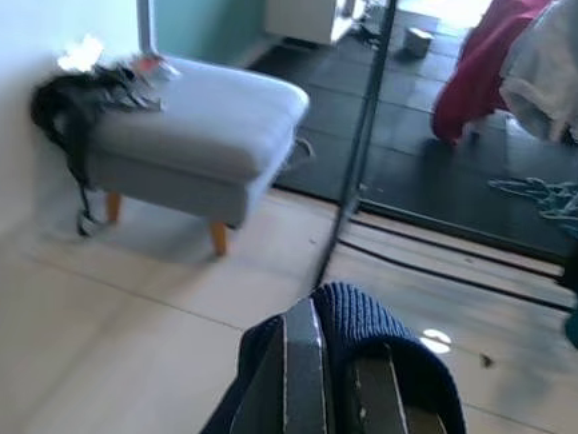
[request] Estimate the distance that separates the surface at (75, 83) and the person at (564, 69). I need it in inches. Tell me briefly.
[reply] There isn't a person in this view.
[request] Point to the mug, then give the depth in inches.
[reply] I don't see a mug.
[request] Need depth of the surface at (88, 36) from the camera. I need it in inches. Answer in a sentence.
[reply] The distance from the camera to the surface at (88, 36) comes out to 49.6 in.
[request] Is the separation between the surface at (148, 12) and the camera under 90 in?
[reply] yes
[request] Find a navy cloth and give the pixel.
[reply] (375, 337)
